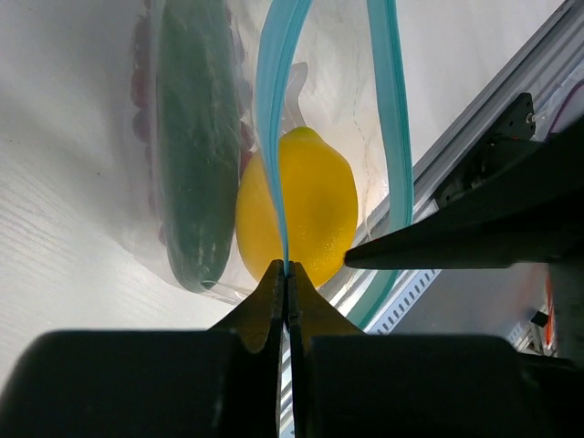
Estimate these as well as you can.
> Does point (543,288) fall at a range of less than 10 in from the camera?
no
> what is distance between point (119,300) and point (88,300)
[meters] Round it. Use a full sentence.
As the crow flies, point (119,300) to point (88,300) is 0.02 m.
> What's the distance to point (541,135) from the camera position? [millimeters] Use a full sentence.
Measured from the camera, point (541,135) is 529 mm away.
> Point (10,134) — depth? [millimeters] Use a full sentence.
The depth of point (10,134) is 207 mm.
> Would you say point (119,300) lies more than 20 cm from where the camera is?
yes
